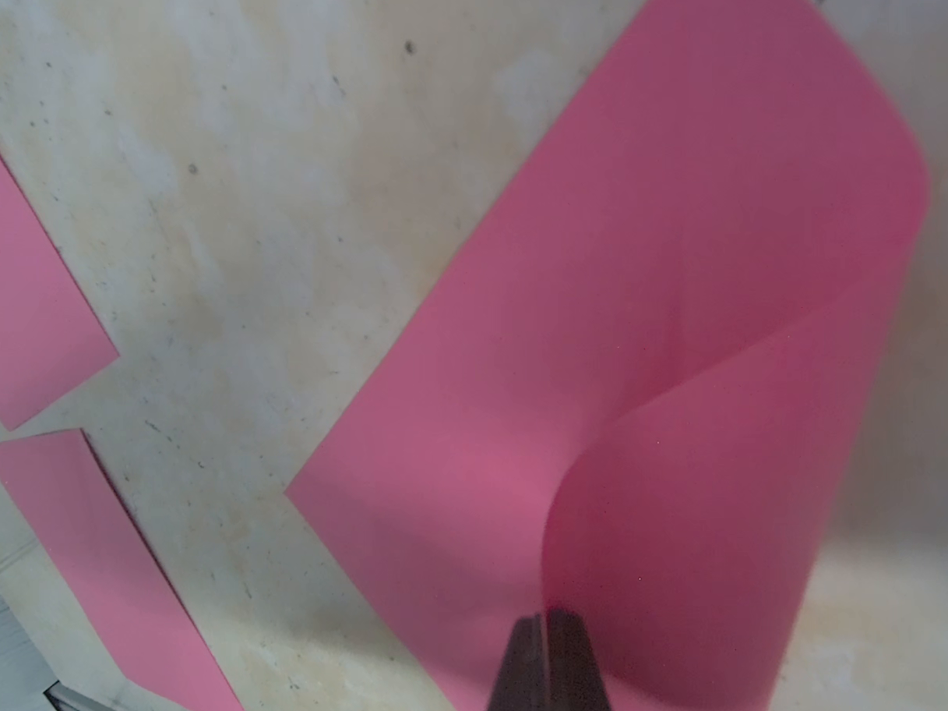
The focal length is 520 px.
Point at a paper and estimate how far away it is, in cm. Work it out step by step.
Location: (45, 467)
Opposite edges: (30, 437), (189, 709)
Apparent span = √((189 - 30)² + (709 - 437)²) = 315 px
Actual span ≈ 19.1 cm
Distance from the camera = focal length × actual span / apparent span = 520 × 19.1 / 315 = 31.5 cm
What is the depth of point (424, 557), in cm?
15.3
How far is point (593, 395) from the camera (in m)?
0.106
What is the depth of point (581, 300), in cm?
9.9
